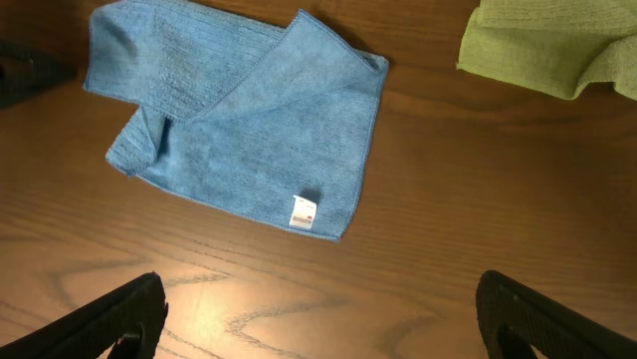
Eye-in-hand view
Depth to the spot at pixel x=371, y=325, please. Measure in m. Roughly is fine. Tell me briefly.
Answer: It's roughly 0.29 metres from the lens.
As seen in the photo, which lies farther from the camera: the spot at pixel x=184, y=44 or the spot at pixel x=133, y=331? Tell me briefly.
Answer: The more distant is the spot at pixel x=184, y=44.
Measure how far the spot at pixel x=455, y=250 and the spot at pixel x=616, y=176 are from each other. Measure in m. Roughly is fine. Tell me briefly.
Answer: Around 0.16 metres.
